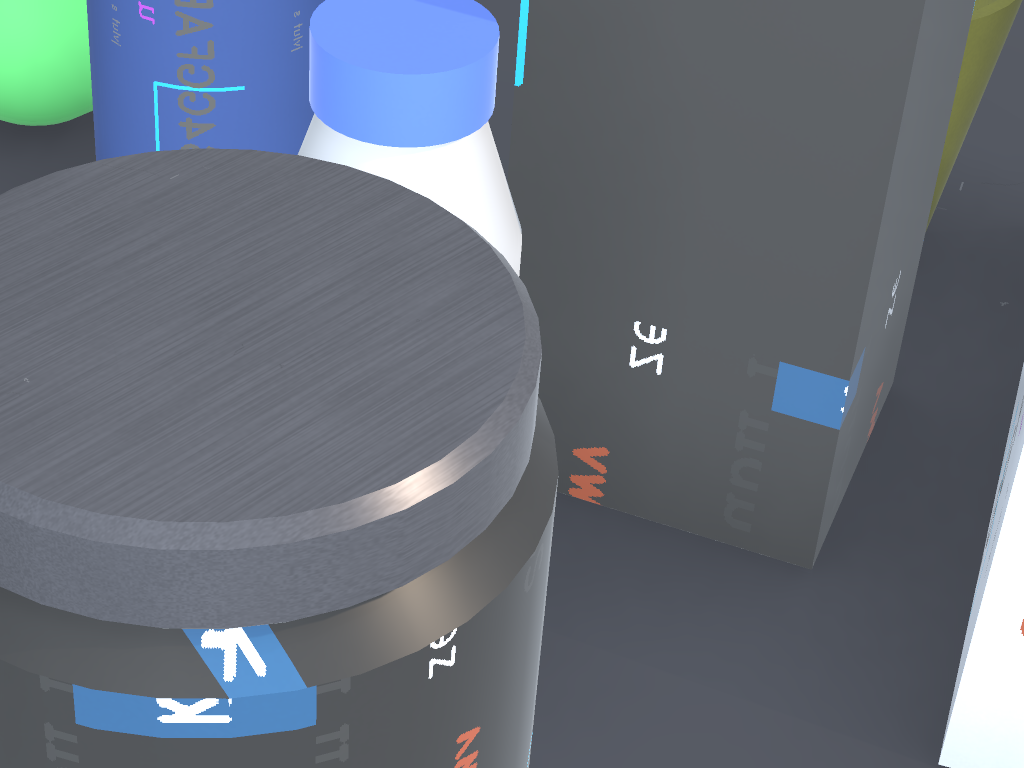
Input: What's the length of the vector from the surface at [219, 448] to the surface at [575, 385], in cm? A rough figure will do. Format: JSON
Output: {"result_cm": 21}
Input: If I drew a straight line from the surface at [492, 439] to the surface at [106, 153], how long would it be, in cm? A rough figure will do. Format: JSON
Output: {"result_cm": 26}
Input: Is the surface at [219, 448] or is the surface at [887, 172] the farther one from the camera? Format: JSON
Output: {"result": "surface at [887, 172]"}
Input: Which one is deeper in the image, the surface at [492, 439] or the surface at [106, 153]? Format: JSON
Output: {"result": "surface at [106, 153]"}
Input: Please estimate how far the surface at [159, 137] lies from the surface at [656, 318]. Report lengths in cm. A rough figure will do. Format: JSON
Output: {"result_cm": 12}
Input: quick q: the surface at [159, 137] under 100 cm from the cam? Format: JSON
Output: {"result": true}
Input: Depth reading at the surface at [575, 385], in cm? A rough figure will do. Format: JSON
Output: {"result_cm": 43}
